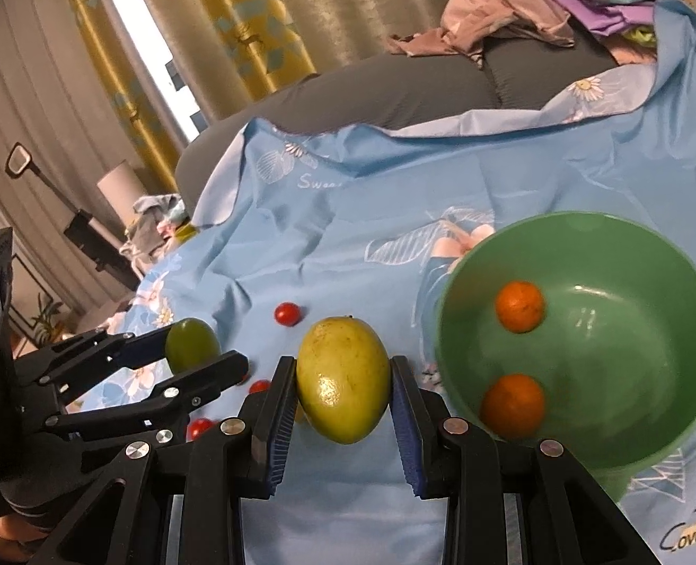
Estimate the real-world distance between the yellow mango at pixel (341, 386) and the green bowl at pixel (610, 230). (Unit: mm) about 246 mm
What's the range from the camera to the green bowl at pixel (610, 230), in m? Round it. about 0.20 m
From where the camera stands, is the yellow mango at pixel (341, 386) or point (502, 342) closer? the yellow mango at pixel (341, 386)
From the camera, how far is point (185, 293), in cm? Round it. about 50 cm
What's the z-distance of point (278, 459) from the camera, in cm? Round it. about 8 cm
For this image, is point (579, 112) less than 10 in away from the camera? no
